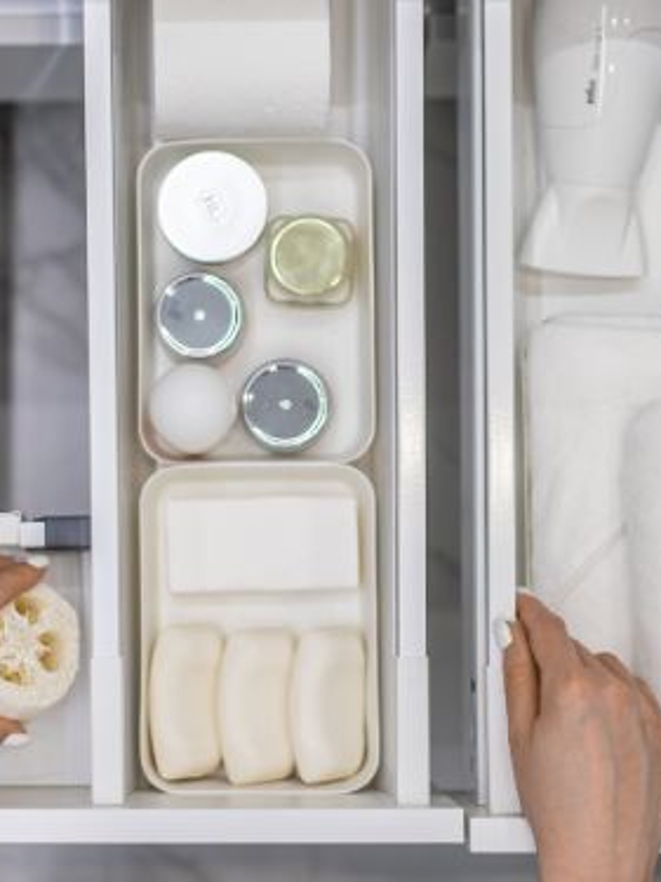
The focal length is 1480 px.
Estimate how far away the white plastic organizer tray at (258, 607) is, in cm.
101.0
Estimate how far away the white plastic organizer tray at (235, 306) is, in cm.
105.6
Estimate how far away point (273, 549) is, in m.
1.00
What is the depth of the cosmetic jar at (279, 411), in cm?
101.9
